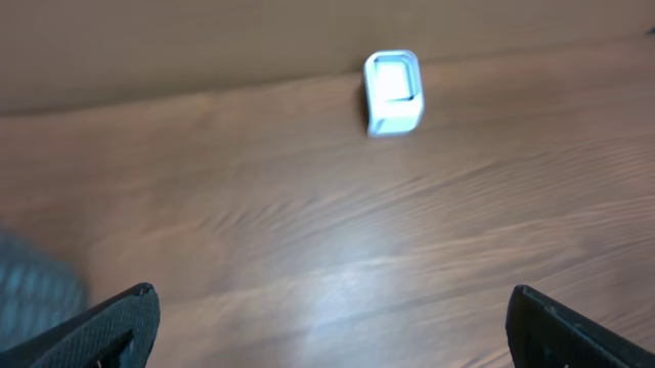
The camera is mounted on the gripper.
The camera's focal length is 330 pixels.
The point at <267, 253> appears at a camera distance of 502 millimetres.
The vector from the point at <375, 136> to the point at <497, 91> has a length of 297 millimetres.
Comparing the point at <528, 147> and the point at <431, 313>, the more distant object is the point at <528, 147>.
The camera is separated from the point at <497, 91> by 688 millimetres.
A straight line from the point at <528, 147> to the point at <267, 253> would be 520 millimetres long.
